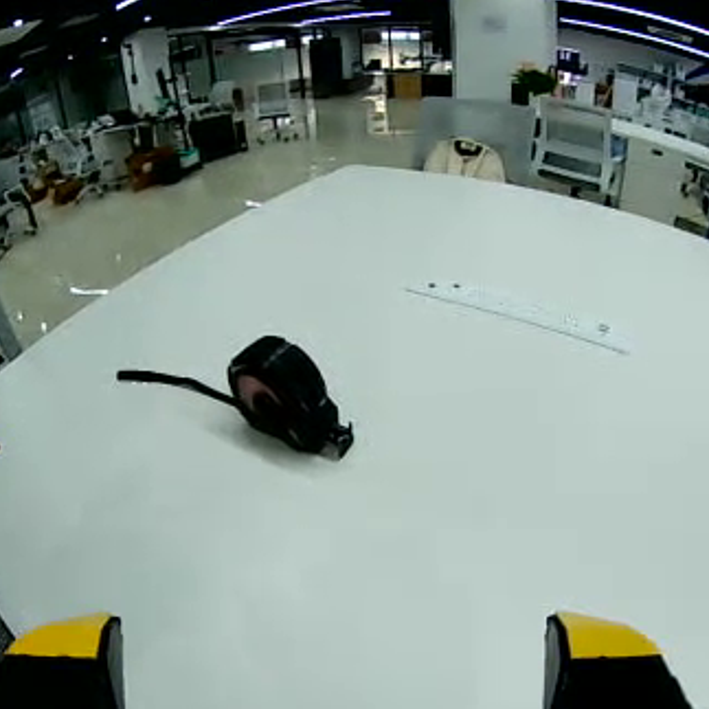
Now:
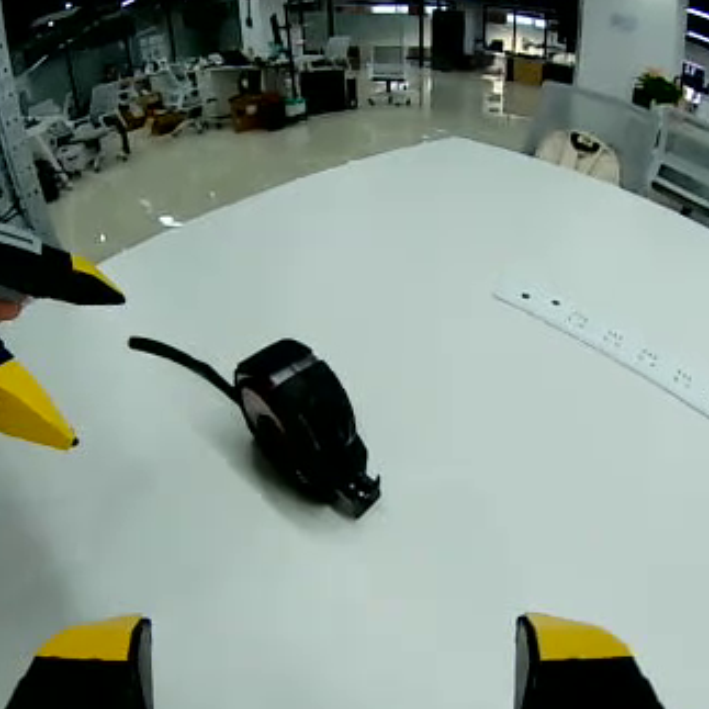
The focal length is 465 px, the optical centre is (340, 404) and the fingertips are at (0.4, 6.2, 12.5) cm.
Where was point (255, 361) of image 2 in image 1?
[246, 354]
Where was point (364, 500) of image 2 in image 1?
[344, 443]
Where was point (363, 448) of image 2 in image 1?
[334, 406]
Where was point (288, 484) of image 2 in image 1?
[283, 443]
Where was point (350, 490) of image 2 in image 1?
[331, 438]
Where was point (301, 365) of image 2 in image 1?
[281, 349]
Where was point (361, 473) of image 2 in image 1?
[336, 424]
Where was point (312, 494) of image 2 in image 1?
[303, 448]
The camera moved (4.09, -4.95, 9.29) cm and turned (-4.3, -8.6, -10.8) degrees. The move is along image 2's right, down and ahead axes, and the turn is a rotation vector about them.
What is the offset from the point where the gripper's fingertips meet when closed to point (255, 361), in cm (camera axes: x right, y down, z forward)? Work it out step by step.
Same point in image 1: (246, 354)
Lens distortion: small
Without the rotation = (246, 354) rotated by (4.3, 8.6, 10.8) degrees = (330, 309)
Parallax in x = 330 - 255 = 75 px
Pixels from centre = 330 - 340 = -10 px
Depth = (focal length * move right - pixels from centre * move ahead) / parallax = (465 * 4.09 - (-10) * 9.29) / 75 = (1901.85 - (-92.9)) / 75 = 1994.75 / 75 = 26.6 cm
Right of the camera = (x - centre x) * depth / focal length = (255 - 340) * 26.6 / 465 = -4.9 cm
Down from the camera = (y - centre y) * depth / focal length = (361 - 404) * 26.6 / 465 = -2.5 cm
Offset = (right, down, depth) - fingertips = (-4.9, -2.5, 26.6) - (0.4, 6.2, 12.5) = (-5.3, -8.7, 14.1) cm
Between the fingers? no
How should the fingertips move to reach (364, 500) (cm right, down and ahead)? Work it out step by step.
Same point in image 1: (344, 443)
Lens distortion: small
Without the rotation = (344, 443) rotated by (4.3, 8.6, 10.8) degrees = (410, 415)
Parallax in y = 415 - 500 = -85 px
Pixels from centre = 415 - 404 = 11 px
Depth = (focal length * move down - pixels from centre * move ahead) / parallax = (465 * (-4.95) - 11 * 9.29) / (-85) = (-2301.75 - 102.19) / (-85) = -2403.94 / (-85) = 28.3 cm
Right of the camera ~ 1.5 cm
Down from the camera ~ 6.0 cm
Offset = (right, down, depth) - fingertips = (1.5, 6.0, 28.3) - (0.4, 6.2, 12.5) = (1.1, -0.2, 15.8) cm
Between the fingers? no
